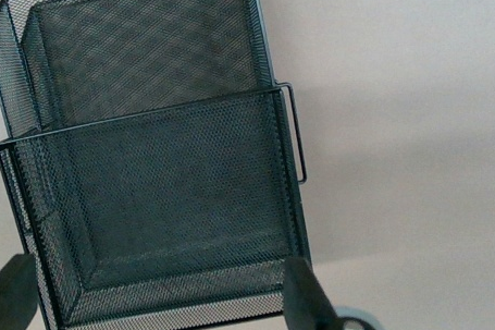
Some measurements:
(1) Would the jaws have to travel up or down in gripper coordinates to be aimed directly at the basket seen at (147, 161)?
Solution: down
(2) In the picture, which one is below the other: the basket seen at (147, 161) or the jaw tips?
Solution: The jaw tips
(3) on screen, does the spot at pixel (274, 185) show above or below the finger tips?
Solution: Above
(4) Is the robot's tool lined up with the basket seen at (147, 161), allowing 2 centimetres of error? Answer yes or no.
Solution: No
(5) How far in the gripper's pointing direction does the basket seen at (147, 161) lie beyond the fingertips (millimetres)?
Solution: 340
